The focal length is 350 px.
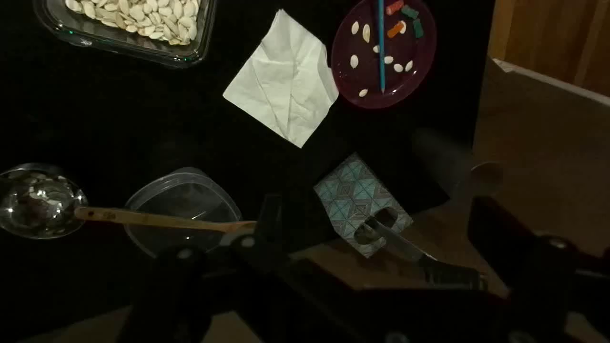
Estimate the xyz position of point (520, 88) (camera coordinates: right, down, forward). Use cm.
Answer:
(63.2, -24.9, 103.2)

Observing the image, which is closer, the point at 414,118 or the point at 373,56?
the point at 373,56

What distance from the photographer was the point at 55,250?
592 mm

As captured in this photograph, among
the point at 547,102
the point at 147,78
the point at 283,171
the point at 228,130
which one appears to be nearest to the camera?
the point at 147,78

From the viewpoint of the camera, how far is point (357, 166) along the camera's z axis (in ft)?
2.106

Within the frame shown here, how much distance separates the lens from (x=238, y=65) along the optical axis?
20.64 inches

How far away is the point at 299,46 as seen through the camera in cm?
53.4

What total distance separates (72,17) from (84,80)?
0.088 meters

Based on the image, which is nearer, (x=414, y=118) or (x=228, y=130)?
(x=228, y=130)

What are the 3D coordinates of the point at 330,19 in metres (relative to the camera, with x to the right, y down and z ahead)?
(0.037, -0.232, 0.529)

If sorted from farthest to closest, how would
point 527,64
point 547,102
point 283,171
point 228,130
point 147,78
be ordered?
point 527,64, point 547,102, point 283,171, point 228,130, point 147,78

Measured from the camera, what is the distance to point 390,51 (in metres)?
0.578

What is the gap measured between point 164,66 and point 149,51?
48 mm

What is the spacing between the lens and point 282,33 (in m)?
0.514

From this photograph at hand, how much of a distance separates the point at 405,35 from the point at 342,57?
110 mm

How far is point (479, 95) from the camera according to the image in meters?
0.678

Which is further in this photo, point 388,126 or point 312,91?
point 388,126

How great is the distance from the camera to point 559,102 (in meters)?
0.951

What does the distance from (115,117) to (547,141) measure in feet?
3.084

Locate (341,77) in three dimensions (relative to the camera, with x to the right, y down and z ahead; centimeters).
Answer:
(5.8, -15.8, 58.0)

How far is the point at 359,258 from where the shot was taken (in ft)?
2.365

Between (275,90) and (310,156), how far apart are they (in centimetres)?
14.6

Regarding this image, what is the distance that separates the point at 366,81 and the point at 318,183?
0.209 metres
